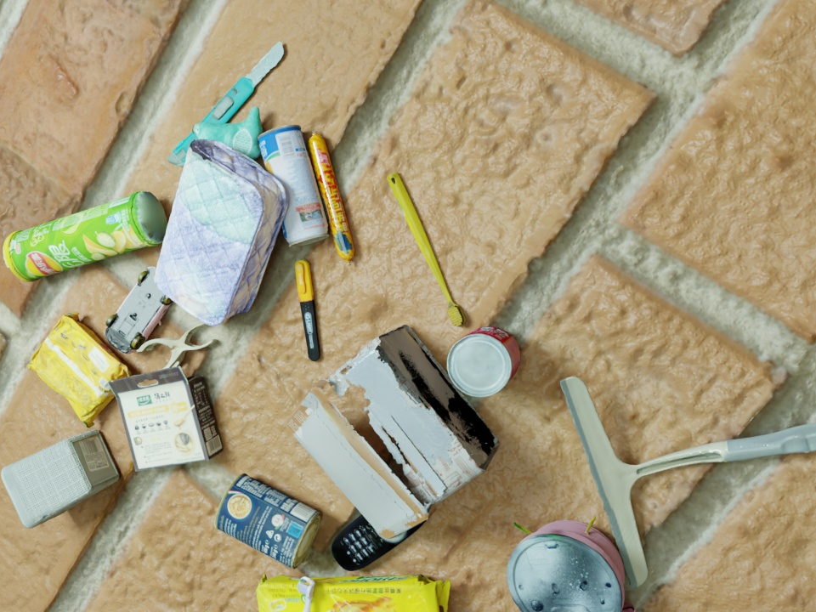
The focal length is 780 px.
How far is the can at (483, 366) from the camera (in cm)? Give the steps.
Edge pixels: (446, 361), (520, 361)
Physical span across the line of sight ≈ 7.9 cm
Apparent span = 520 − 446 = 74 px
Depth = focal length × physical span ÷ apparent span = 780 × 7.9 ÷ 74 = 83.3 cm
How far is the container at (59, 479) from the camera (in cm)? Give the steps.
Edge pixels: (11, 500), (111, 454)
Physical span across the line of sight ≈ 14.9 cm
Apparent span = √((111 − 11)² + (500 − 454)²) = 110 px
Depth = focal length × physical span ÷ apparent span = 780 × 14.9 ÷ 110 = 105.7 cm
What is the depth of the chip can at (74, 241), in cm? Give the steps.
Edge pixels: (3, 259), (165, 212)
Physical span across the line of sight ≈ 21.9 cm
Apparent span = √((165 − 3)² + (259 − 212)²) = 169 px
Depth = focal length × physical span ÷ apparent span = 780 × 21.9 ÷ 169 = 101.1 cm
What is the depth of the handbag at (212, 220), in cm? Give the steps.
Edge pixels: (245, 155), (191, 315)
Physical span across the line of sight ≈ 20.0 cm
Apparent span = √((245 − 191)² + (315 − 155)²) = 169 px
Depth = focal length × physical span ÷ apparent span = 780 × 20.0 ÷ 169 = 92.3 cm
